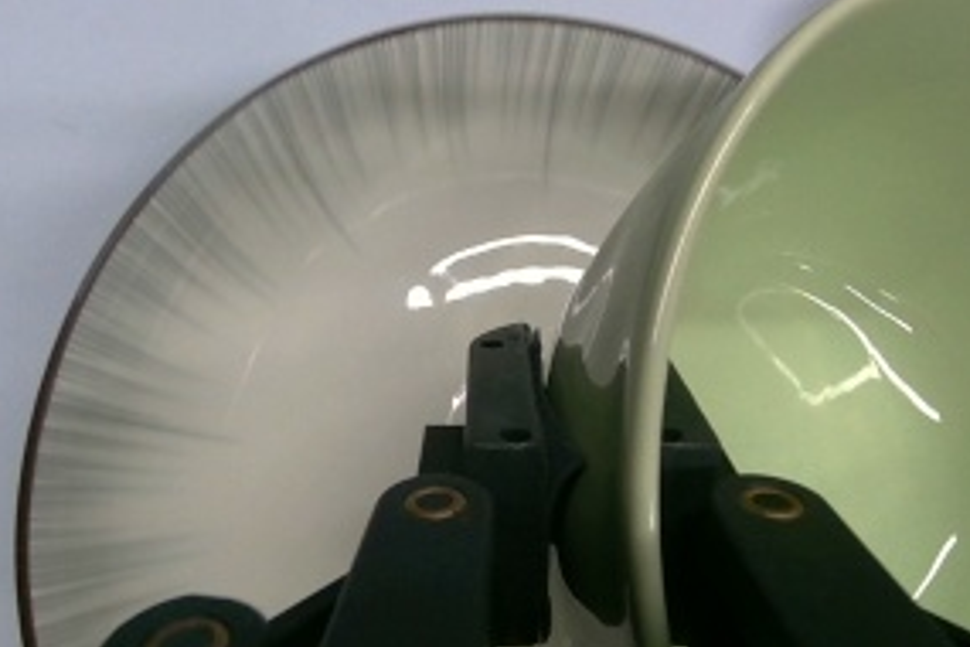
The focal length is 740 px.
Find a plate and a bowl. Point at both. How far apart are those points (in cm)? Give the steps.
Plate: at (372, 223), depth ≈ 15.3 cm
Bowl: at (838, 314), depth ≈ 13.9 cm
Gap in the image plane ≈ 9.2 cm
Depth gap = 15.3 - 13.9 = 1.4 cm
Distance = sqrt(gap in the image plane^2 + depth gap^2) = sqrt(9.2^2 + 1.4^2) = 9.3 cm
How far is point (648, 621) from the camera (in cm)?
6.8
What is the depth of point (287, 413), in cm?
14.4
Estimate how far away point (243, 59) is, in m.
0.16
